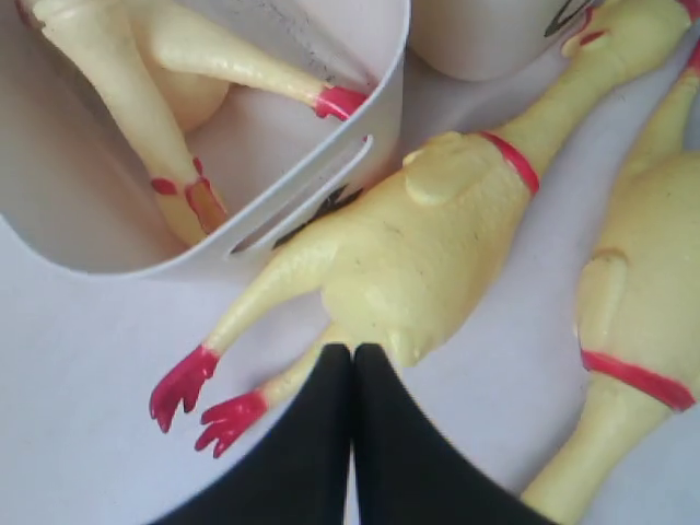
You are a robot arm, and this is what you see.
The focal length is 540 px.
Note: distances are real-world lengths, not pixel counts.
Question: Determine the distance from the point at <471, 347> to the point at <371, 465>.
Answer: 24.5 centimeters

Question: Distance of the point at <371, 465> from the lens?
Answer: 7.6 centimeters

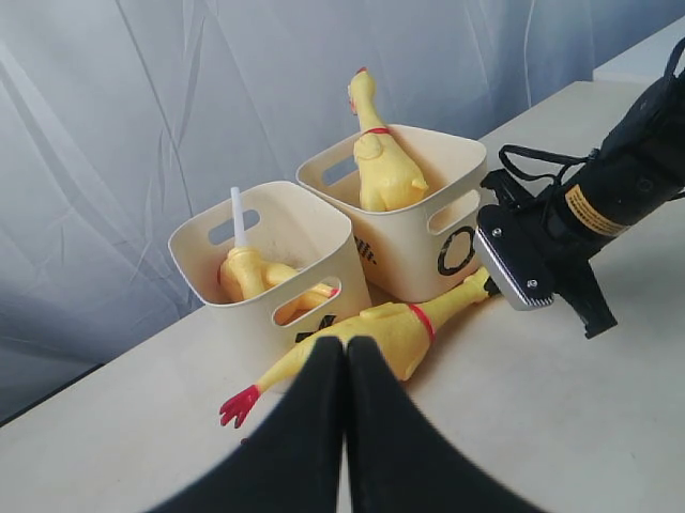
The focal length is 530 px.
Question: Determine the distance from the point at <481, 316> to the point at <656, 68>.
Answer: 68.0 centimeters

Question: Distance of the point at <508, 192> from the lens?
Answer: 45.7 centimeters

